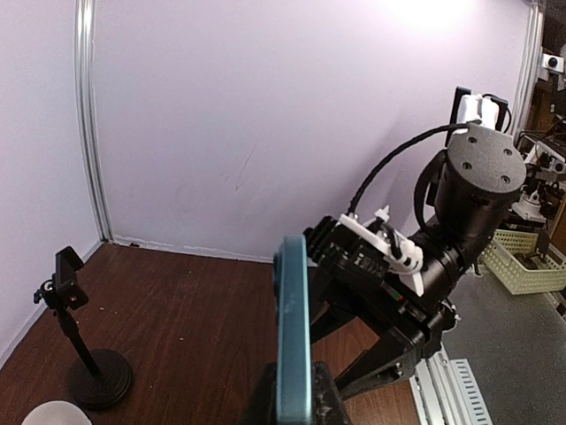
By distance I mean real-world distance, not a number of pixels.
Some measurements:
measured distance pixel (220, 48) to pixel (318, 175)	35.1 centimeters
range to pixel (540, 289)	59.9 centimeters
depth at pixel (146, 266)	61.9 centimeters
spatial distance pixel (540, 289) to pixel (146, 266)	101.5 centimeters
